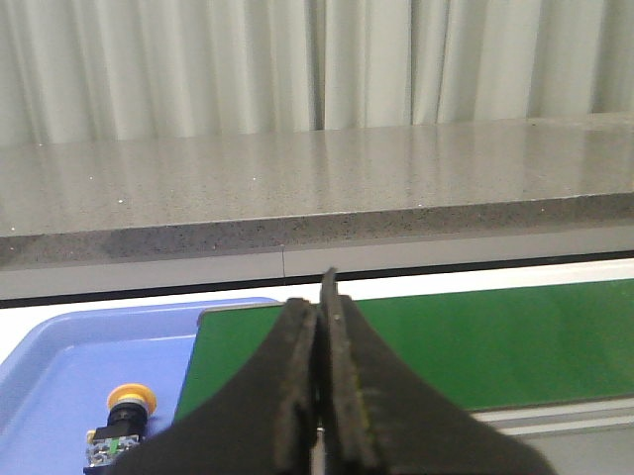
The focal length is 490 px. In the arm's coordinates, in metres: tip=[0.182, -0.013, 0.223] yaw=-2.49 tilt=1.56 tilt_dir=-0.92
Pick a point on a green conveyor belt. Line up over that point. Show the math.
Green conveyor belt: pixel (475, 337)
Spot straight below the gripper: below the image
Error right in the image ≈ 0.123 m
Error up in the image ≈ 0.228 m
Image right, in the arm's axes = (cos(yaw), sin(yaw)) = (cos(-2.49), sin(-2.49)) = (-0.795, -0.606)
Image up, in the arm's axes = (-sin(yaw), cos(yaw)) = (0.606, -0.795)
Move = error right × image right + error up × image up = 0.123 × (-0.795, -0.606) + 0.228 × (0.606, -0.795) = (0.040, -0.256) m
Goal = tip + move = (0.182, -0.013) + (0.040, -0.256) = (0.222, -0.269) m
Distance to move = √(0.040² + (-0.256)²) = 0.259 m
Already lined up (within 0.02 m)? 0.259 ≥ 0.02, so no
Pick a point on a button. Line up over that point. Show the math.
Button: pixel (124, 425)
Spot straight below the gripper: below the image
Error right in the image ≈ -0.148 m
Error up in the image ≈ 0.195 m
Image right, in the arm's axes = (cos(yaw), sin(yaw)) = (cos(-2.49), sin(-2.49)) = (-0.795, -0.606)
Image up, in the arm's axes = (-sin(yaw), cos(yaw)) = (0.606, -0.795)
Move = error right × image right + error up × image up = -0.148 × (-0.795, -0.606) + 0.195 × (0.606, -0.795) = (0.236, -0.065) m
Goal = tip + move = (0.182, -0.013) + (0.236, -0.065) = (0.418, -0.078) m
Distance to move = √(0.236² + (-0.065)²) = 0.245 m
Already lined up (within 0.02 m)? 0.245 ≥ 0.02, so no
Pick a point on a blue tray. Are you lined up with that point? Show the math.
Blue tray: pixel (59, 376)
Spot straight below the gripper: below the image
Error right in the image ≈ -0.249 m
Error up in the image ≈ 0.293 m
Image right, in the arm's axes = (cos(yaw), sin(yaw)) = (cos(-2.49), sin(-2.49)) = (-0.795, -0.606)
Image up, in the arm's axes = (-sin(yaw), cos(yaw)) = (0.606, -0.795)
Move = error right × image right + error up × image up = -0.249 × (-0.795, -0.606) + 0.293 × (0.606, -0.795) = (0.376, -0.082) m
Goal = tip + move = (0.182, -0.013) + (0.376, -0.082) = (0.558, -0.095) m
Distance to move = √(0.376² + (-0.082)²) = 0.385 m
Lined up (within 0.02 m)? 0.385 ≥ 0.02, so no
